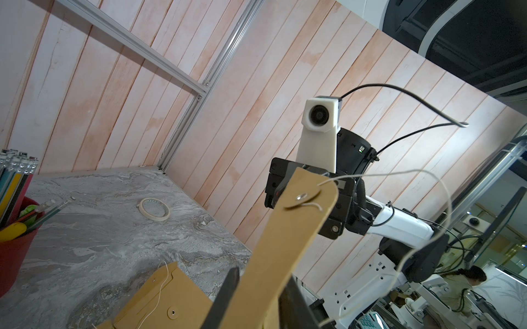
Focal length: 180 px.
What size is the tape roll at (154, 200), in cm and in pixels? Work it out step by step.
True size: about 9.3 cm
Edge pixels: (140, 202), (168, 216)
Apparent size = sqrt((168 - 140)^2 + (216 - 202)^2) = 31 px
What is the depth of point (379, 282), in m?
0.42
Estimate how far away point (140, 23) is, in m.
0.46
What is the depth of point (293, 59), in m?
0.73
